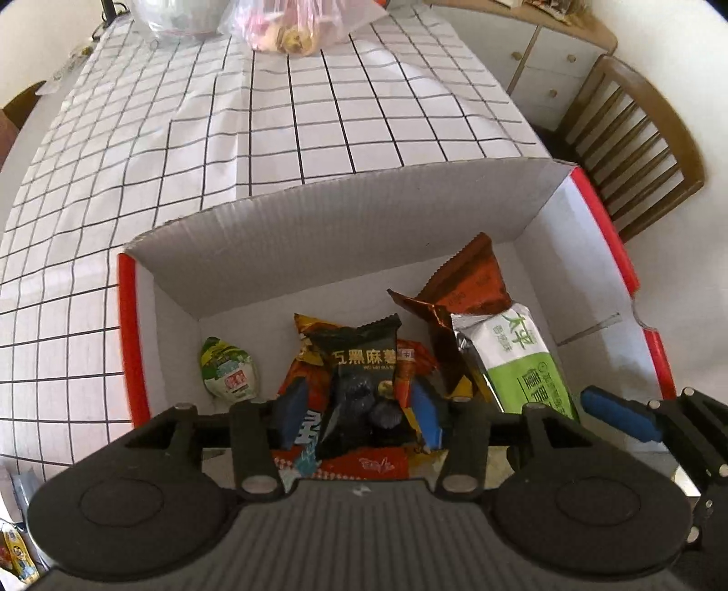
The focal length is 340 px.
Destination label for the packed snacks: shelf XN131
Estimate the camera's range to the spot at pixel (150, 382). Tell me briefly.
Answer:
12.9 centimetres.
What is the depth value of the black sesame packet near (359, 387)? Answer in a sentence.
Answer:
That's 16.8 centimetres.
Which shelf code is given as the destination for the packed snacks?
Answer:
The packed snacks should go to shelf XN131.
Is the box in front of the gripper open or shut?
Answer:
The box is open at the top.
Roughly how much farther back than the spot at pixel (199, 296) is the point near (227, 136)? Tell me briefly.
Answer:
9.5 centimetres, approximately.
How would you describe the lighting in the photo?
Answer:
Bright and fairly even.
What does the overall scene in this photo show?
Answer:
A black gripper is positioned over a box holding several colourful snack packets. The box sits on a table covered with a white cloth with a dark grid pattern. A wooden chair and a white cabinet with drawers are visible in the background.
